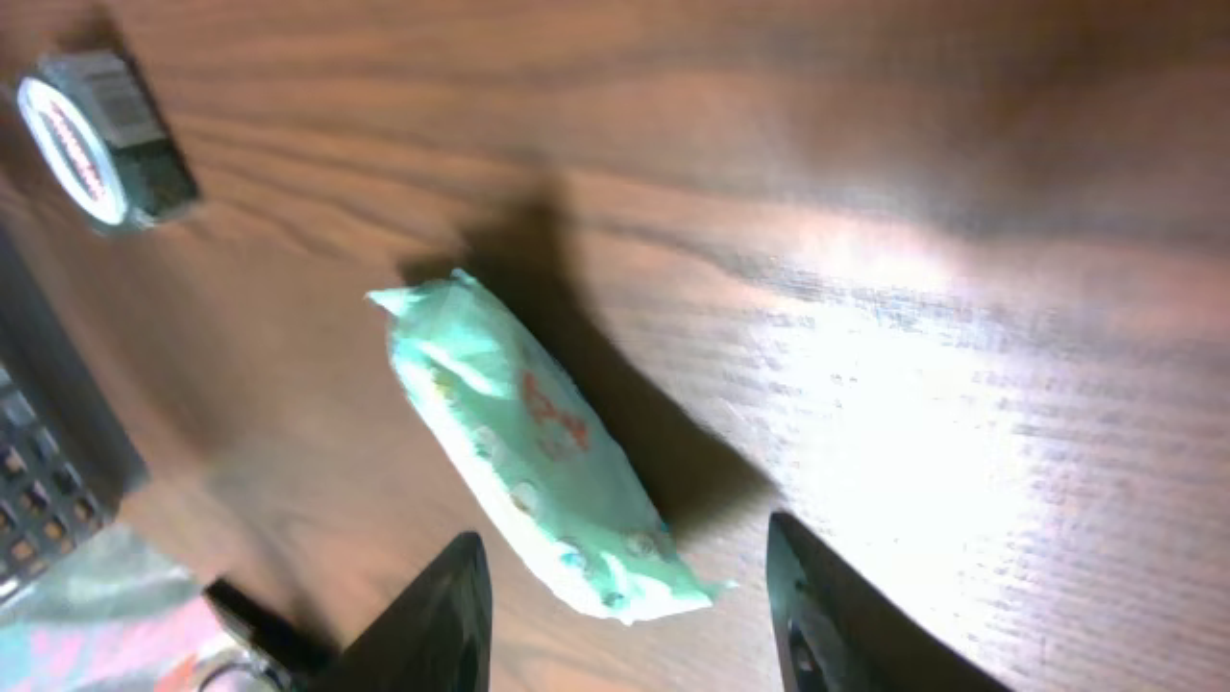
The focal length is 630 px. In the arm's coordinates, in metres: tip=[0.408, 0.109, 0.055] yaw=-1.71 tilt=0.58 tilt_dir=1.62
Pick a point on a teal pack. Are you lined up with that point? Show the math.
Teal pack: at (535, 454)
Going straight down, the gripper lands at: (771, 366)
Gap right in the image ≈ -0.043 m
Gap up in the image ≈ -0.022 m
Image right, in the arm's axes = (cos(yaw), sin(yaw)) = (cos(-1.71), sin(-1.71)) = (-0.139, -0.990)
Image up, in the arm's axes = (-sin(yaw), cos(yaw)) = (0.990, -0.139)
Move = gap right · image right + gap up · image up = -0.043 · (-0.139, -0.990) + (-0.022) · (0.990, -0.139) = (-0.016, 0.046) m
Goal = tip + move = (0.408, 0.109) + (-0.016, 0.046) = (0.392, 0.155) m
Length of the move = √((-0.016)² + 0.046²) = 0.049 m
Lined up (within 0.02 m)? 0.049 ≥ 0.02, so no
